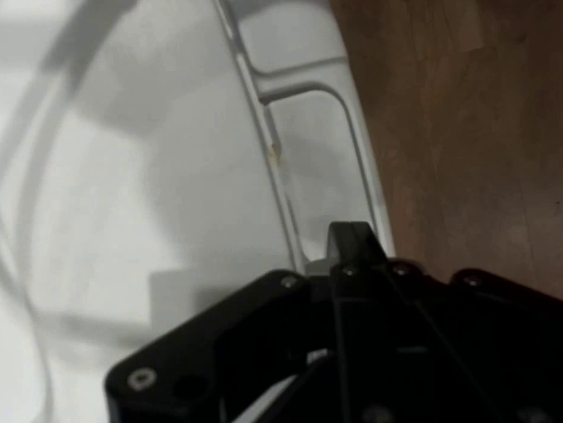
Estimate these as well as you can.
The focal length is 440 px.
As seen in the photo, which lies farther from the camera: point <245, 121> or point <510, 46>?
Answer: Point <510, 46>
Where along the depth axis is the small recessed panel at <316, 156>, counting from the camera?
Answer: 183mm
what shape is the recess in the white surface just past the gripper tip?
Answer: it's a long, roughly rectangular shape with a rounded corner.
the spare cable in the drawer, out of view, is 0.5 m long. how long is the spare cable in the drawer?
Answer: 0.5 m
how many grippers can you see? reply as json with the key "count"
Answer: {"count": 1}
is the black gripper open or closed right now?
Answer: looks closed
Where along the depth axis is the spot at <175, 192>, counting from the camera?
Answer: 172mm
